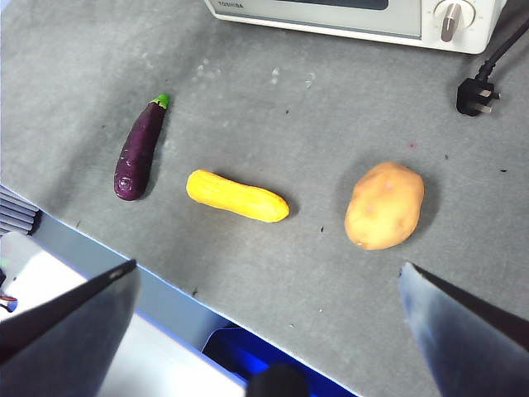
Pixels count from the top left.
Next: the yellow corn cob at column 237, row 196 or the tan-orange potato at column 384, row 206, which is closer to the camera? the tan-orange potato
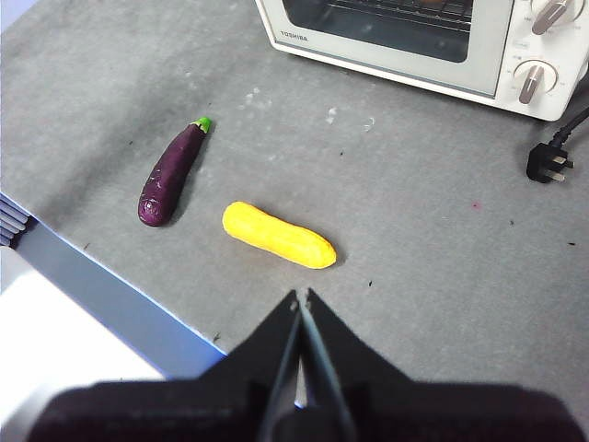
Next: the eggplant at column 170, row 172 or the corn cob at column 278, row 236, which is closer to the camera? the corn cob
